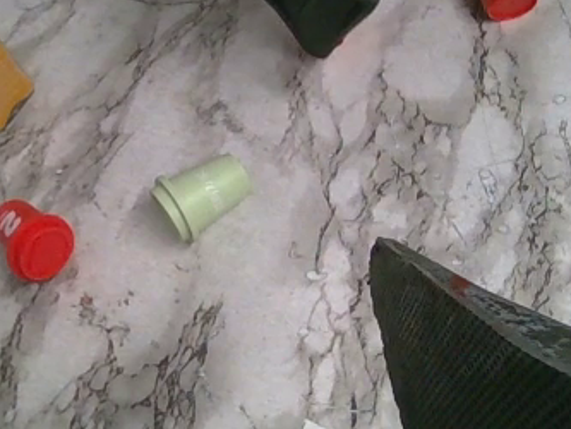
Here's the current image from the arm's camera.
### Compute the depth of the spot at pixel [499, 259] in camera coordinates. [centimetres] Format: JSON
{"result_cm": 30.6}

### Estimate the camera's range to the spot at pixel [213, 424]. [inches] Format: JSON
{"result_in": 11.5}

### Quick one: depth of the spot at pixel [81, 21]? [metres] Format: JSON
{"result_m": 0.437}

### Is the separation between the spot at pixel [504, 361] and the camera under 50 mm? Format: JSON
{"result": false}

